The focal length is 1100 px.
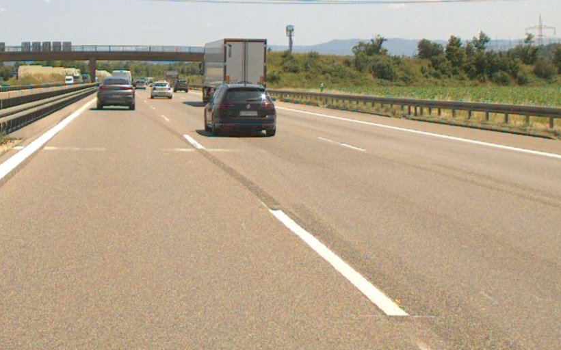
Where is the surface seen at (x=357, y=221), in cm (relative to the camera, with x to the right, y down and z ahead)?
(83, 47, 1237)

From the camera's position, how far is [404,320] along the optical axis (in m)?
7.32

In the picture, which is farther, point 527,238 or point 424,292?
point 527,238

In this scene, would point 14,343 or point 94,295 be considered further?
point 94,295

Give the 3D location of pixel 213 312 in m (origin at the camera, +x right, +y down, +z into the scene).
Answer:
(-0.45, 0.87, 7.46)

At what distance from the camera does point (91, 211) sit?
1262 centimetres

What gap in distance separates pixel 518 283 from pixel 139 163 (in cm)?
1175

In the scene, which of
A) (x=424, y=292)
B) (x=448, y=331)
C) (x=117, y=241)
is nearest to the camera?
(x=448, y=331)

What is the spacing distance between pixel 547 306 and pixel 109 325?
302 cm

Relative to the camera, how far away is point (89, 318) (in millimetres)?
7105

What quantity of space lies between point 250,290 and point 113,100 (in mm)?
47231

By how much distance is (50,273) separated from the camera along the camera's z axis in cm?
854

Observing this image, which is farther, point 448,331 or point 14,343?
point 448,331

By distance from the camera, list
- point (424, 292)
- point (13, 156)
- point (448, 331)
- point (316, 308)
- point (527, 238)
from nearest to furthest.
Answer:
point (448, 331), point (316, 308), point (424, 292), point (527, 238), point (13, 156)

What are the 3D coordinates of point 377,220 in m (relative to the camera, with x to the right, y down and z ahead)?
(1.06, 0.47, 12.40)

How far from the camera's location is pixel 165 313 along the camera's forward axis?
7.26m

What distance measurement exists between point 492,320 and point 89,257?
3622 millimetres

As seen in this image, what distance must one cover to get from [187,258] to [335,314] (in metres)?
2.40

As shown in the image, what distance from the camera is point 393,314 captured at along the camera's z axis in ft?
24.5

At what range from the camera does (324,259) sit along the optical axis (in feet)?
31.6

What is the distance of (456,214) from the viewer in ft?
43.1

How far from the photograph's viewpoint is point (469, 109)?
4322cm

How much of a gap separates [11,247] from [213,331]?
3707 millimetres
